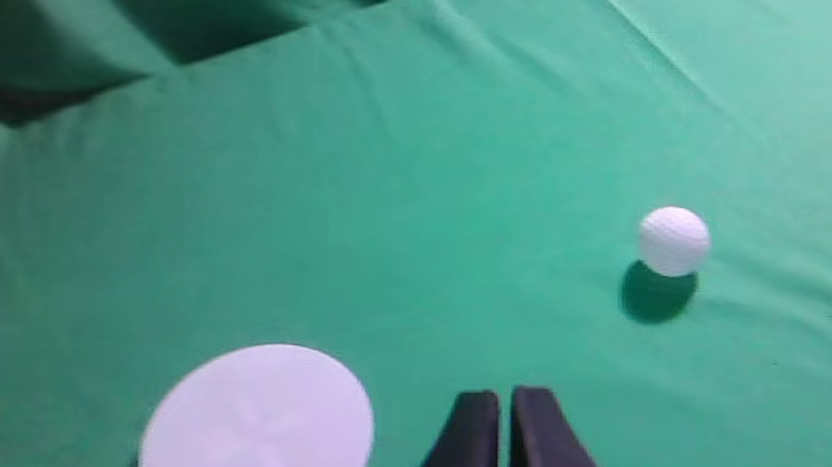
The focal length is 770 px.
<question>Name the wider object in real life: the ball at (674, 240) or the round white plate at (258, 444). Return JSON.</question>
<answer>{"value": "round white plate"}</answer>
<question>Which way, right or left, should the ball be shifted to be centred horizontally in the image? Return JSON.</question>
<answer>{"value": "left"}</answer>
<question>In the wrist camera image, does the ball need to be moved right or left to be at the round white plate at (258, 444)? Return JSON.</question>
<answer>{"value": "left"}</answer>
<question>Please state whether the ball is down or up from the round white plate at (258, 444) in the image frame. Return JSON.</question>
<answer>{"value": "up"}</answer>
